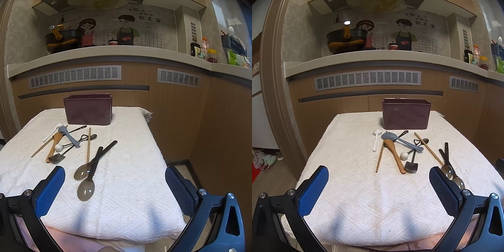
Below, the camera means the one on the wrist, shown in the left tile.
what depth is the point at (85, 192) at Roughly 18.6 centimeters.
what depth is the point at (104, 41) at Roughly 93.9 centimeters.
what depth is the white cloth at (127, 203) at Roughly 17.8 centimeters.
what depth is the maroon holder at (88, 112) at Roughly 42.4 centimeters.
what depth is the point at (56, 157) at Roughly 26.5 centimeters.
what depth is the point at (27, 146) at Roughly 29.3 centimeters.
